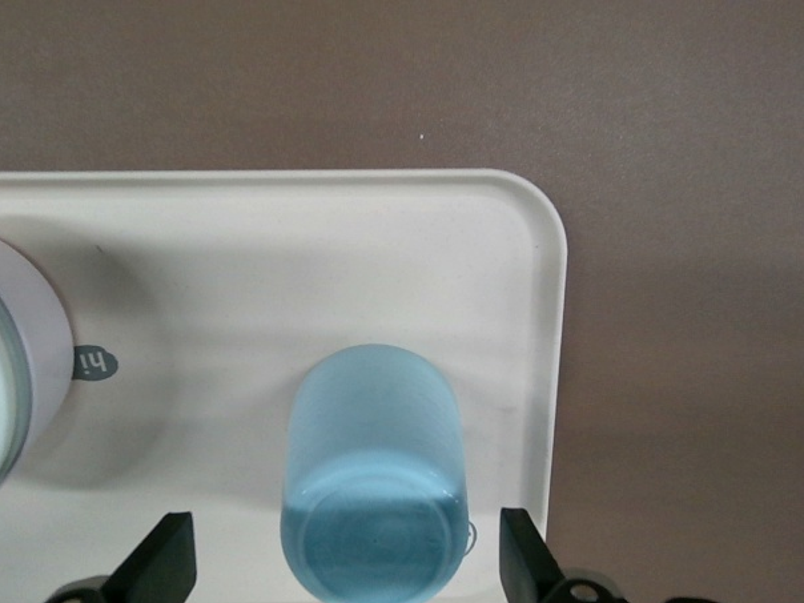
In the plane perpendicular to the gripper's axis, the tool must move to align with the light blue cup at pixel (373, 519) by 8 millimetres to the right and 10 millimetres up.
